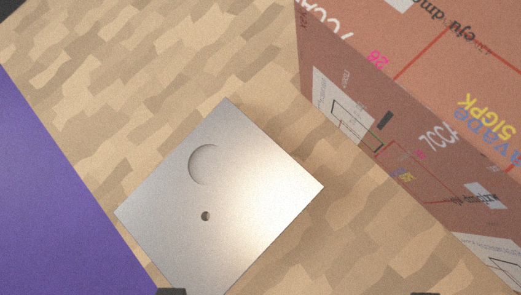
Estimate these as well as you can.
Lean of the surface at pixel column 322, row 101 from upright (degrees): 0 degrees
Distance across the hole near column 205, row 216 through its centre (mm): 6 mm
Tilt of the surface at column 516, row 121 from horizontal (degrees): 0 degrees
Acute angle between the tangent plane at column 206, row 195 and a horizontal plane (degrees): 0 degrees
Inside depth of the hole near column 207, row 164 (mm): 3 mm
